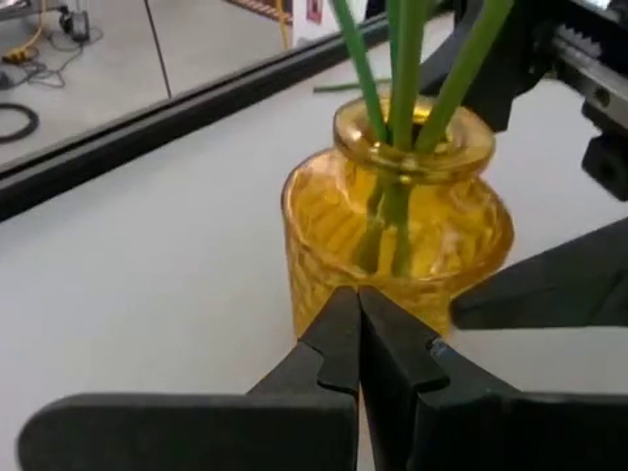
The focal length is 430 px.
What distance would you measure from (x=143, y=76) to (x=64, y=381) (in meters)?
2.35

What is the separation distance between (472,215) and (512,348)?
0.09m

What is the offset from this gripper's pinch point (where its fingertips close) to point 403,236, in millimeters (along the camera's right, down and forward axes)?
(13, -20, 6)

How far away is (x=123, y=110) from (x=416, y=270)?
210.6 cm

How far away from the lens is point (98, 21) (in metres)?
2.66

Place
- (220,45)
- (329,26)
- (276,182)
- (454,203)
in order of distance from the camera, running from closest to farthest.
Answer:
(454,203), (276,182), (329,26), (220,45)

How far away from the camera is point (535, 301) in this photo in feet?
0.32

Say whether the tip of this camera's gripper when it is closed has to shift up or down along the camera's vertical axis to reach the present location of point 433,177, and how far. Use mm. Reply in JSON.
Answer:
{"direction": "up", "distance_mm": 35}

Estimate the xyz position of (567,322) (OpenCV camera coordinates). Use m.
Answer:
(0.060, 0.021, 0.099)

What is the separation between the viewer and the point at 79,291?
18.5 cm

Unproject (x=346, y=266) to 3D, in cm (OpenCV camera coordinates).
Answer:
(0.9, 0.8, 11.7)

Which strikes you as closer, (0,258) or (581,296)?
(581,296)

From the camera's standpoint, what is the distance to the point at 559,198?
0.871ft

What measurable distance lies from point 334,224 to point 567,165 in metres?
0.25

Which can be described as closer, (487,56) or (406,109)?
(406,109)

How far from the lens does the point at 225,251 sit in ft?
0.69

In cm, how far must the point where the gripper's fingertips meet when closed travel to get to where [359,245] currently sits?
1.9

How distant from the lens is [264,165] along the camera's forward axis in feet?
0.86

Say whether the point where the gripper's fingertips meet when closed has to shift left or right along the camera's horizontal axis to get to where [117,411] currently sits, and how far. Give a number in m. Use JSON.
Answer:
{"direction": "left", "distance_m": 0.028}

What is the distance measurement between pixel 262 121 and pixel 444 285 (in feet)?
0.72

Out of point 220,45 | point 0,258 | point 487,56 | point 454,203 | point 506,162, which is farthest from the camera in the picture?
point 220,45

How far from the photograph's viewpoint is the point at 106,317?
0.18m

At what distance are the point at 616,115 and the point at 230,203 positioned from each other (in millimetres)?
176

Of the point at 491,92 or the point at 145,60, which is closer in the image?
the point at 491,92

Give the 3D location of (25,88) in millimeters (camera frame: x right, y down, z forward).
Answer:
(-1366, -697, 2007)

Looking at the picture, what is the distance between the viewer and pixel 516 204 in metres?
0.26

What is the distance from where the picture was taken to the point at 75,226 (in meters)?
0.21
